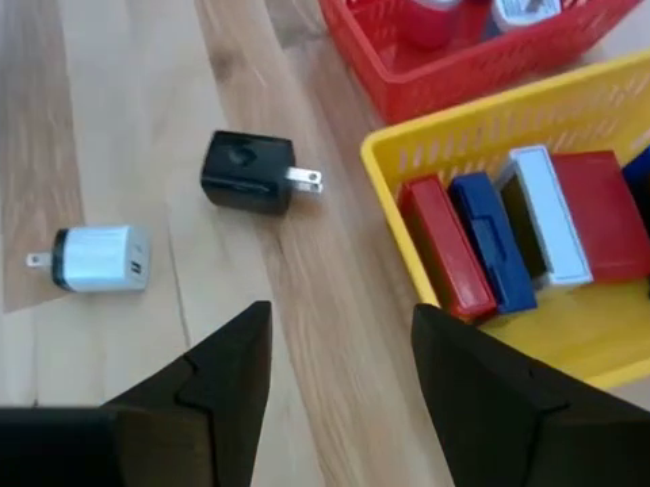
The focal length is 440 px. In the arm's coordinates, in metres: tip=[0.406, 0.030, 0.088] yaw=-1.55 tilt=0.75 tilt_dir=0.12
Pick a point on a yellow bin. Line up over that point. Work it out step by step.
Yellow bin: pixel (627, 337)
Going straight down, the gripper lands at: (344, 367)
Gap right in the picture ~ 0.125 m
Gap up in the picture ~ 0.012 m
Picture right, in the arm's axes = (cos(yaw), sin(yaw)) = (cos(-1.55), sin(-1.55)) = (0.021, -1.000)
Picture up, in the arm's axes = (-sin(yaw), cos(yaw)) = (1.000, 0.021)
Move = gap right * picture right + gap up * picture up = 0.125 * (0.021, -1.000) + 0.012 * (1.000, 0.021) = (0.015, -0.125) m
Goal = tip + move = (0.406, 0.030) + (0.015, -0.125) = (0.421, -0.095) m
Length of the move = sqrt(0.015**2 + (-0.125)**2) = 0.126 m
Already lined up (within 0.02 m)? 0.126 >= 0.02, so no
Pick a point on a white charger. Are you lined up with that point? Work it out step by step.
White charger: pixel (100, 257)
Going straight down, the gripper lands at: (344, 367)
Gap right in the picture ~ -0.107 m
Gap up in the picture ~ 0.044 m
Picture right, in the arm's axes = (cos(yaw), sin(yaw)) = (cos(-1.55), sin(-1.55)) = (0.021, -1.000)
Picture up, in the arm's axes = (-sin(yaw), cos(yaw)) = (1.000, 0.021)
Move = gap right * picture right + gap up * picture up = -0.107 * (0.021, -1.000) + 0.044 * (1.000, 0.021) = (0.042, 0.108) m
Goal = tip + move = (0.406, 0.030) + (0.042, 0.108) = (0.448, 0.138) m
Length of the move = sqrt(0.042**2 + 0.108**2) = 0.116 m
Lined up (within 0.02 m)? 0.116 >= 0.02, so no
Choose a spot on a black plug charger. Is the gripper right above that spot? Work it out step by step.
Black plug charger: pixel (248, 171)
Going straight down, the gripper lands at: (344, 367)
Gap right in the picture ~ -0.041 m
Gap up in the picture ~ 0.084 m
Picture right, in the arm's axes = (cos(yaw), sin(yaw)) = (cos(-1.55), sin(-1.55)) = (0.021, -1.000)
Picture up, in the arm's axes = (-sin(yaw), cos(yaw)) = (1.000, 0.021)
Move = gap right * picture right + gap up * picture up = -0.041 * (0.021, -1.000) + 0.084 * (1.000, 0.021) = (0.083, 0.043) m
Goal = tip + move = (0.406, 0.030) + (0.083, 0.043) = (0.489, 0.073) m
Length of the move = sqrt(0.083**2 + 0.043**2) = 0.093 m
Lined up (within 0.02 m)? 0.093 >= 0.02, so no
